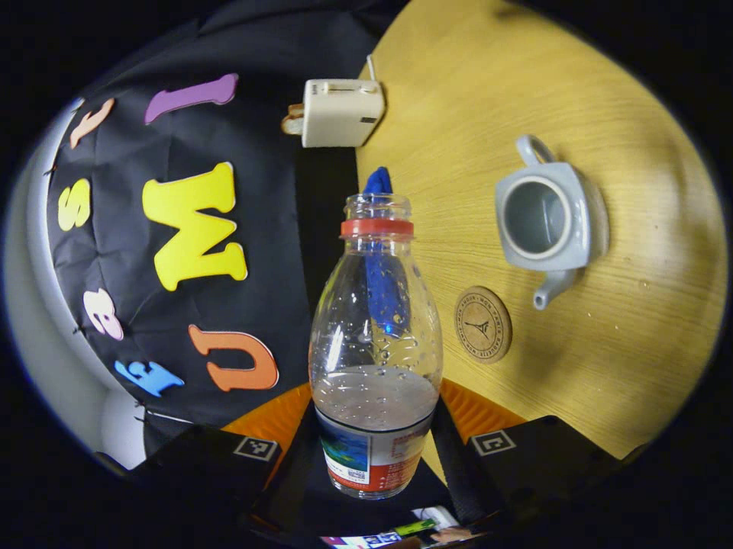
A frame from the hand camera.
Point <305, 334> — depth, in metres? 0.669
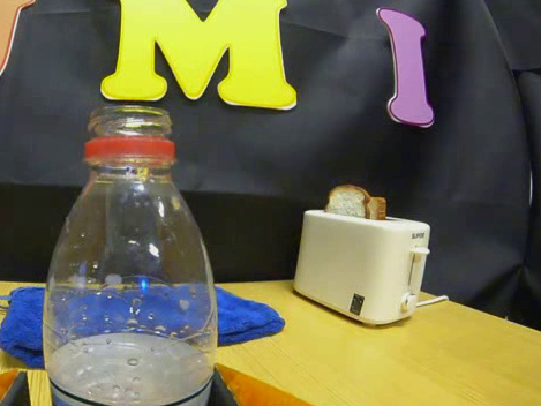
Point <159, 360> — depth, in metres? 0.095
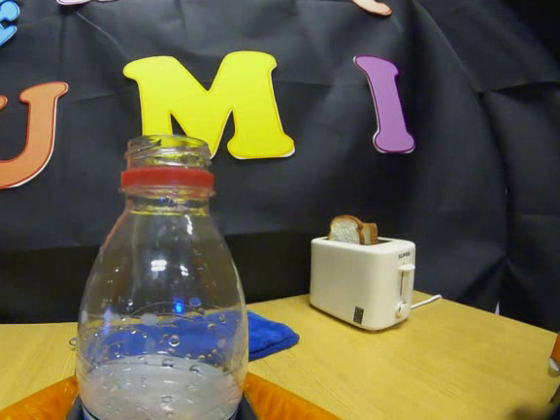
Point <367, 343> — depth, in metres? 0.445
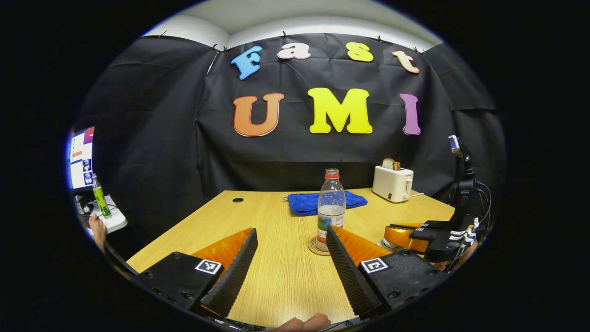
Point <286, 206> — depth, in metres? 0.570
